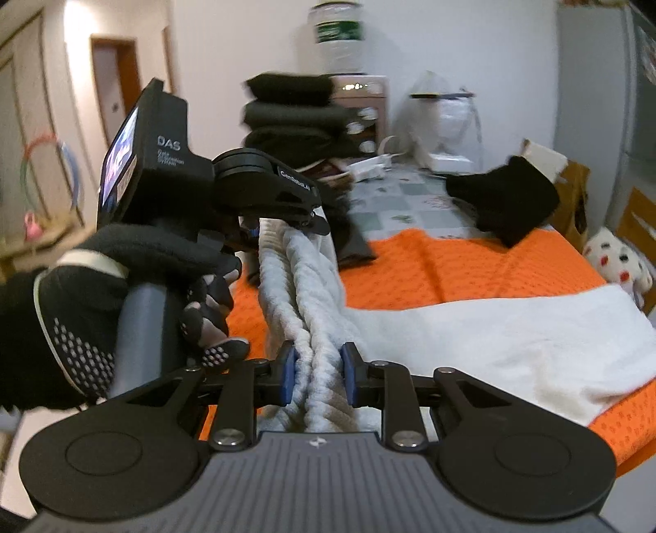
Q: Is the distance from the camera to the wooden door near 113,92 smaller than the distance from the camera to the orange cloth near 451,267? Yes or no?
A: No
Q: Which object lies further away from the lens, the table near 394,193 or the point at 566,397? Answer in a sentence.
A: Of the table near 394,193 and the point at 566,397, the camera is farther from the table near 394,193.
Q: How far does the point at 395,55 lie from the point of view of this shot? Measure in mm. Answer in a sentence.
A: Measured from the camera, the point at 395,55 is 1004 millimetres away.
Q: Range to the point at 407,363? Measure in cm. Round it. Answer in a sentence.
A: In camera coordinates, the point at 407,363 has a depth of 36 centimetres.
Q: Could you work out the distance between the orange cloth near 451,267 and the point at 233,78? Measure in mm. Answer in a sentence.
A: The 3D distance between the orange cloth near 451,267 and the point at 233,78 comes to 1139 millimetres.
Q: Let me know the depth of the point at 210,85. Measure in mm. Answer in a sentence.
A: In camera coordinates, the point at 210,85 has a depth of 1062 millimetres.
